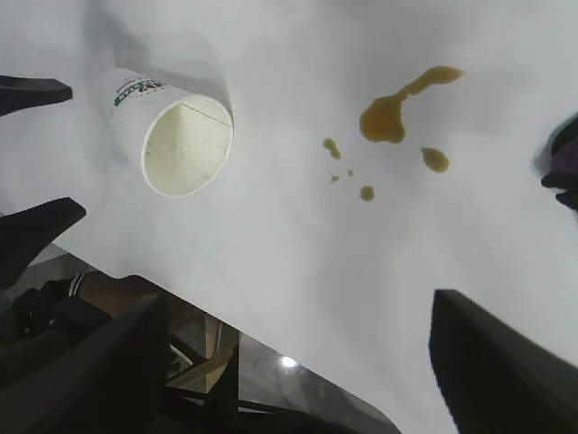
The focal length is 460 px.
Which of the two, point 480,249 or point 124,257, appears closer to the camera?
point 480,249

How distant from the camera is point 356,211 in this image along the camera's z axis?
1.125 feet

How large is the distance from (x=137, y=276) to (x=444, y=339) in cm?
48.9

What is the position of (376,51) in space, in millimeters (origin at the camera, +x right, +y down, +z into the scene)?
(57, -109, 304)

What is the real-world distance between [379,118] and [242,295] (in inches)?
8.34

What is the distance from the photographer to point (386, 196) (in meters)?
0.326

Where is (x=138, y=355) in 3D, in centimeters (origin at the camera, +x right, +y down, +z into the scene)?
(-3.2, 2.9, 10.1)

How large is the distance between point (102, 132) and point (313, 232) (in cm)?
27.0

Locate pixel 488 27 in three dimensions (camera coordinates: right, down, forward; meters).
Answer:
(0.113, -0.107, 0.263)

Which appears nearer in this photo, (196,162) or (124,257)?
(196,162)

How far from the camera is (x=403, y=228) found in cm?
32.5

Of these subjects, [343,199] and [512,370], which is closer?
[512,370]

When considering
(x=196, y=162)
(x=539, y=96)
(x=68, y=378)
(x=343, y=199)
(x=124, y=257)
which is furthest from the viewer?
(x=124, y=257)

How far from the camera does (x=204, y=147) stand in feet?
1.365

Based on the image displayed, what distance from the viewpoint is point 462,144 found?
11.34 inches

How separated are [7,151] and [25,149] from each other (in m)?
0.048

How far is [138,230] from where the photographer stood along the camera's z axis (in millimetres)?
501

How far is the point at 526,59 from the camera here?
25.7 centimetres

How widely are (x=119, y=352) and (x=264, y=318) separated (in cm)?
34.2

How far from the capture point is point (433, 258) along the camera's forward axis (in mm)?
317

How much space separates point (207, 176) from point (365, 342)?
0.197 m

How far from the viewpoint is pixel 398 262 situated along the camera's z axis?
1.094 feet

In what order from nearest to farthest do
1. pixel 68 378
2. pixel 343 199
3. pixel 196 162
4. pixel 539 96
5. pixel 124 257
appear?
pixel 68 378, pixel 539 96, pixel 343 199, pixel 196 162, pixel 124 257
